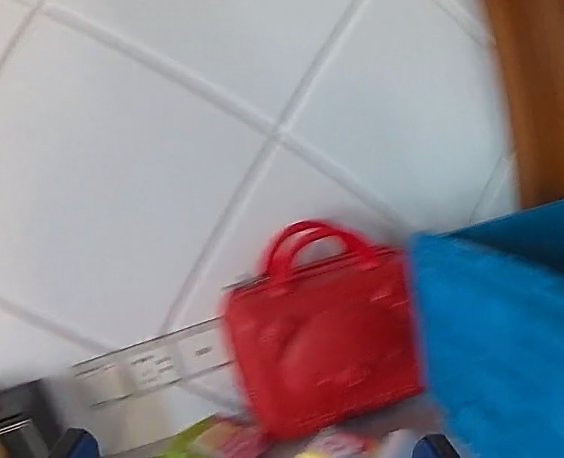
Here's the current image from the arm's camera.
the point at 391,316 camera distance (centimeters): 60.5
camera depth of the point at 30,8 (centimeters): 55.3
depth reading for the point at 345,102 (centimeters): 72.7
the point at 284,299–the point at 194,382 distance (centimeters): 23.6
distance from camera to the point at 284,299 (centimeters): 58.9
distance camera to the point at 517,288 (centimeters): 32.4
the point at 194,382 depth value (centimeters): 70.0
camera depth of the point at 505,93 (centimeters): 74.9
